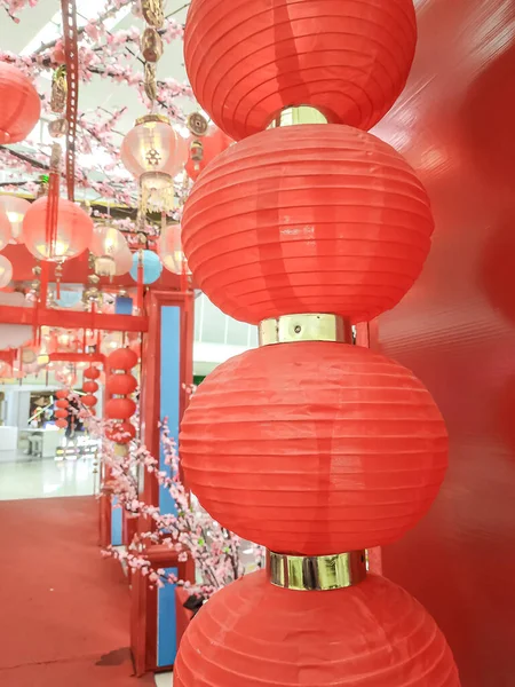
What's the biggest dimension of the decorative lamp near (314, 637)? 281 mm
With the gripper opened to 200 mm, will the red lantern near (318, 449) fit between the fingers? no
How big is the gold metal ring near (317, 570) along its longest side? 110 mm
